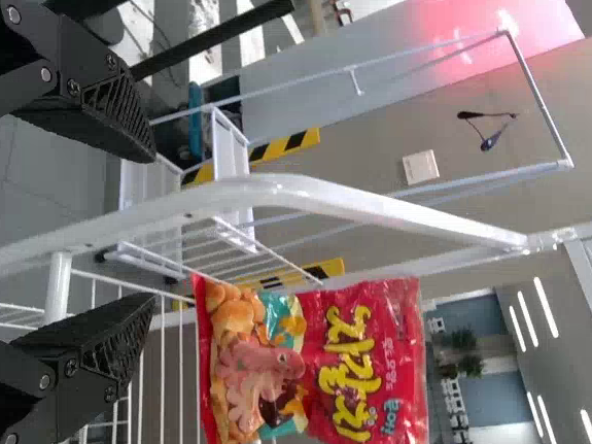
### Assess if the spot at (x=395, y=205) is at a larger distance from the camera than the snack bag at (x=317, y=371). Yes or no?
no

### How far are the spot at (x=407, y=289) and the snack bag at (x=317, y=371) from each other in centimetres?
approximately 12.3 centimeters

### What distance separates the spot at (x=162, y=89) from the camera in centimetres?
approximately 217.3 centimeters

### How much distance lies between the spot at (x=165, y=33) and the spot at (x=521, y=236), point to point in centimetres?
approximately 247.7 centimeters

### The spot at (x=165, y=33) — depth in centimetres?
approximately 236.6 centimeters

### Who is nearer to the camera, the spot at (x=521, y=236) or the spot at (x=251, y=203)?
the spot at (x=251, y=203)

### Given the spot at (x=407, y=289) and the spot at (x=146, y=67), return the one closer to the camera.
the spot at (x=407, y=289)

